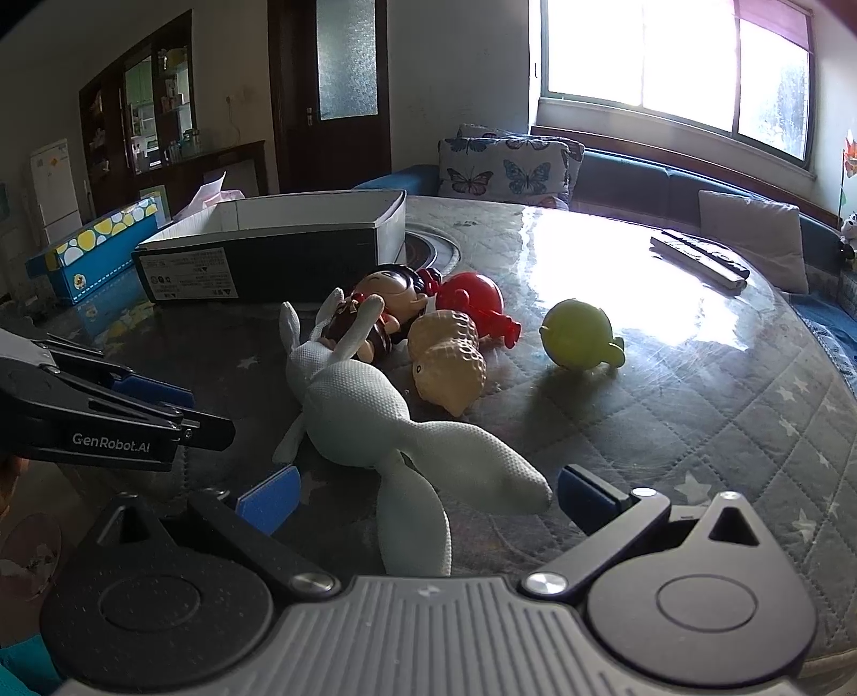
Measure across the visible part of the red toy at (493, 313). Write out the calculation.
True size ≈ 6.2 cm
Opposite edges: (445, 281), (520, 332)
Size in the image = √((520 - 445)² + (332 - 281)²) = 91 px
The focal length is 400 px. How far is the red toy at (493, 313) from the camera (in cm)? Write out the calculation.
Depth = focal length × true size / size in the image = 400 × 6.2 / 91 = 27.3 cm
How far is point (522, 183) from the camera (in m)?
1.534
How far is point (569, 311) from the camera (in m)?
0.245
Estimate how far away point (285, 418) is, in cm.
24.7
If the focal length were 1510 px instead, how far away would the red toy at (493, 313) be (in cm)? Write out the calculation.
Depth = focal length × true size / size in the image = 1510 × 6.2 / 91 = 102.9 cm
